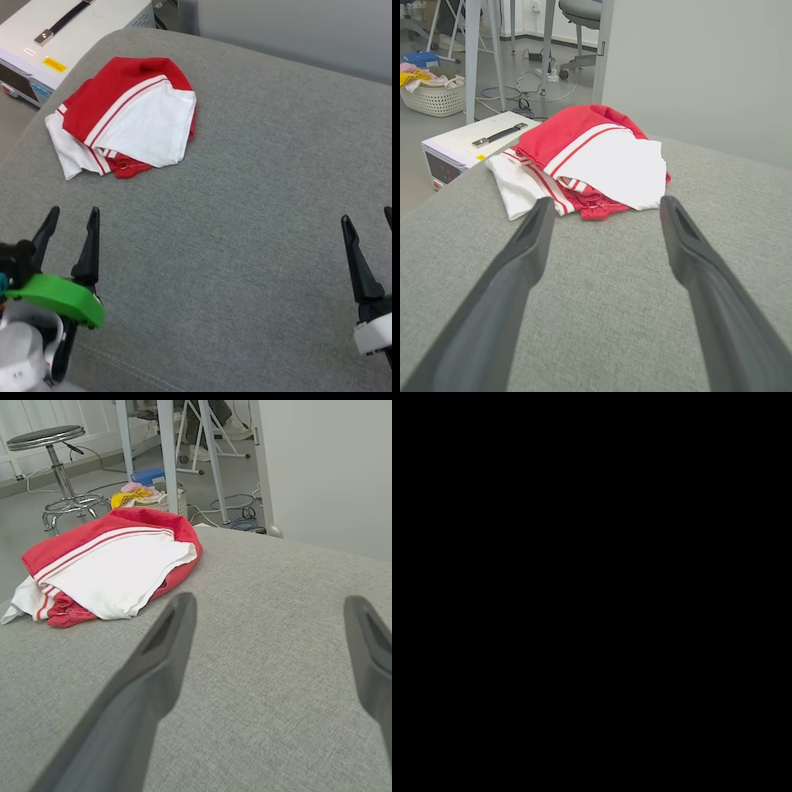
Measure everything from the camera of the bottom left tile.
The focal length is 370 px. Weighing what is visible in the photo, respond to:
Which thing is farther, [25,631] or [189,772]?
[25,631]

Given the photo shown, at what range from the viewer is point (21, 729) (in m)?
0.296

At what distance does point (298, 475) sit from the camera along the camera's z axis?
69.5 cm

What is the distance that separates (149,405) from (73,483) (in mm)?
838

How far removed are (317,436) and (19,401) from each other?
2845 millimetres

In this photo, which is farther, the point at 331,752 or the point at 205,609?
the point at 205,609

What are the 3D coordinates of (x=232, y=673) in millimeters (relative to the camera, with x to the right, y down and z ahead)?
(28, 57, 277)

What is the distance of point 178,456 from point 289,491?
7.060 feet

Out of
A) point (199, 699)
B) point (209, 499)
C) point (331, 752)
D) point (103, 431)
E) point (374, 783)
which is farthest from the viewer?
point (103, 431)

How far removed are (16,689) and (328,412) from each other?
582mm

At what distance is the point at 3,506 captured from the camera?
292.7 cm

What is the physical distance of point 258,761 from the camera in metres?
0.214

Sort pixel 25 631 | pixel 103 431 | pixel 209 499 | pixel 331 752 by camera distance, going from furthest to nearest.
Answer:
pixel 103 431, pixel 209 499, pixel 25 631, pixel 331 752

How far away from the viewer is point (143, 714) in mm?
76

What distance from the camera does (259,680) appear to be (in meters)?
0.265

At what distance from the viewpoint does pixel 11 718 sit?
310 mm

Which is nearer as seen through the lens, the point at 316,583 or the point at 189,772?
the point at 189,772

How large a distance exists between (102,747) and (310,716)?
0.189m

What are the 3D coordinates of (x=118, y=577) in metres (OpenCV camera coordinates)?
(-0.080, -0.020, 0.408)

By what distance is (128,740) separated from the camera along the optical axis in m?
0.071

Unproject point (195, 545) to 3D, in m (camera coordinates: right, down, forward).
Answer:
(0.000, -0.062, 0.453)

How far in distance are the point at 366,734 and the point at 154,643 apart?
17.3 centimetres

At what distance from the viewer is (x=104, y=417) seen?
3.149 meters
